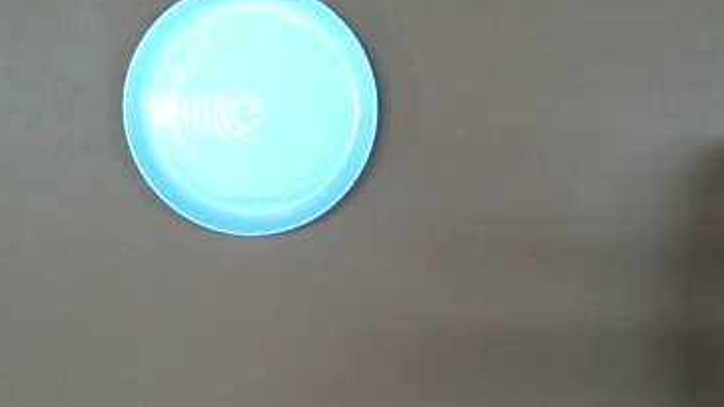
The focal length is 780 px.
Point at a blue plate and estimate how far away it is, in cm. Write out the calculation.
Position in the image: (250, 88)
Edge pixels: (124, 107), (375, 107)
Span in the image = 375 - 124 = 251 px
Real span ~ 18.4 cm
Depth = focal length * real span / span in the image = 780 * 18.4 / 251 = 57.2 cm
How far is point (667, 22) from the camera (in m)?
0.596
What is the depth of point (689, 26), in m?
0.598
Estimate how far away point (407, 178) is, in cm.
59.3
